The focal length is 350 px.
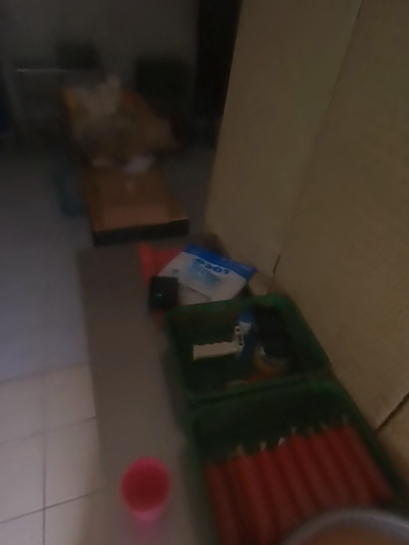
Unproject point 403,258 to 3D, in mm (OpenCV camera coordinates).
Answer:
(343, -24, 607)

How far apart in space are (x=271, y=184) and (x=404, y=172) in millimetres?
586

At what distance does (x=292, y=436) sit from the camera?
2.255 ft

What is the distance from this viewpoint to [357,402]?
0.733 meters

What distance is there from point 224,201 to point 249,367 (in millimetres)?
621

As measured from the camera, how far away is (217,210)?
130.2 centimetres

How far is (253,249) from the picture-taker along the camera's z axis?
1.207 metres

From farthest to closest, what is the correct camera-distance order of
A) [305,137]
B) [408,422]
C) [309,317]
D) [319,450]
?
[305,137]
[309,317]
[319,450]
[408,422]

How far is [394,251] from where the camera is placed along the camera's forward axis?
0.625 m

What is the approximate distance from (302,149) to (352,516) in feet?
2.991

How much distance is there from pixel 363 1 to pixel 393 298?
570 millimetres

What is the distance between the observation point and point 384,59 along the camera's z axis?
76.7 cm

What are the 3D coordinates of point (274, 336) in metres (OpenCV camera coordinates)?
(0.179, 0.162, 0.896)

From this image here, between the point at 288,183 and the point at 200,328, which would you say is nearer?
the point at 200,328

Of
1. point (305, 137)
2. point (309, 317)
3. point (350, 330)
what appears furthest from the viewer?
point (305, 137)

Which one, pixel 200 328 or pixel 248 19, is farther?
pixel 248 19

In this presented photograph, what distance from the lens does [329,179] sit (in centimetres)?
89.9

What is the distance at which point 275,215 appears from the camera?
116.3cm

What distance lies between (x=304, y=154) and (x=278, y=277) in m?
0.374

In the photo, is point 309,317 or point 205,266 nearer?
point 309,317

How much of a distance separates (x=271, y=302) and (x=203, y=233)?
0.500 meters

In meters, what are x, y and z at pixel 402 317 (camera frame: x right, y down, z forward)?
(0.345, 0.079, 0.611)

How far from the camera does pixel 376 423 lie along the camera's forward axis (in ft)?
2.244
